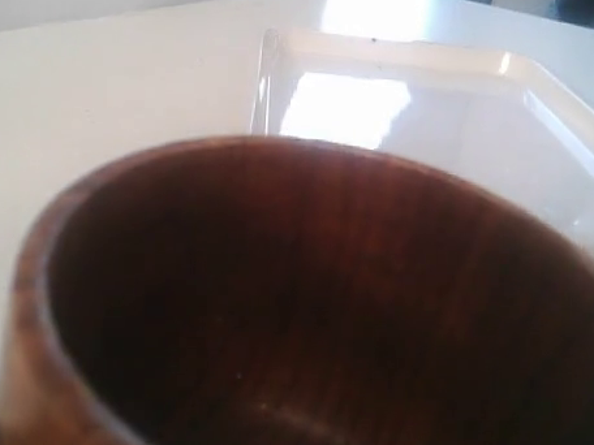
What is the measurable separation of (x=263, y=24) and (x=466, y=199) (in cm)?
41.6

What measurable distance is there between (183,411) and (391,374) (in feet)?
0.114

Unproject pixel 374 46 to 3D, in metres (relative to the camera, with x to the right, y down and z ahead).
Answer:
(0.050, -0.113, 0.411)

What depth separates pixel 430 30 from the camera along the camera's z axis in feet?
1.674

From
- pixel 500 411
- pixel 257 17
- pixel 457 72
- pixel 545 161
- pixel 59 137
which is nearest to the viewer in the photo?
pixel 500 411

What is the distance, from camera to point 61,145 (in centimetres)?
26.6

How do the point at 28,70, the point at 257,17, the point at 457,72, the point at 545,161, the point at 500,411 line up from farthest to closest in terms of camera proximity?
1. the point at 257,17
2. the point at 457,72
3. the point at 28,70
4. the point at 545,161
5. the point at 500,411

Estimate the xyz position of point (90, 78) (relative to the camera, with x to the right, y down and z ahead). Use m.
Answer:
(-0.111, -0.077, 0.339)

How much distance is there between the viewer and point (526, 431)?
8.4cm

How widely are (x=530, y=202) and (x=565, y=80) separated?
196 millimetres

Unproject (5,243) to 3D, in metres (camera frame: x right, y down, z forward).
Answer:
(-0.091, 0.007, 0.199)

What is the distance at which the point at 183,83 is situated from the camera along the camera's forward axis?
0.347 meters

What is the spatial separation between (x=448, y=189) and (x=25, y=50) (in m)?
0.341

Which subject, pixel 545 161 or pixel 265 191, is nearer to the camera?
pixel 265 191

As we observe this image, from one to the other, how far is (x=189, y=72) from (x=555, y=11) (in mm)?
977

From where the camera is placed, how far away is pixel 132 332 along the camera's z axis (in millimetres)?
93

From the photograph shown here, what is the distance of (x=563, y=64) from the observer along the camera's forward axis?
0.458 m

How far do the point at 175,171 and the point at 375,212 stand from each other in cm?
3.2

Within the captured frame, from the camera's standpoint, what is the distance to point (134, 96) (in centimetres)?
32.3

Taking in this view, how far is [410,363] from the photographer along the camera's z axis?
0.103 m

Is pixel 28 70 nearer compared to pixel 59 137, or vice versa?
pixel 59 137

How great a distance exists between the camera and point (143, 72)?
1.175ft

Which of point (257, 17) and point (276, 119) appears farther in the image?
point (257, 17)
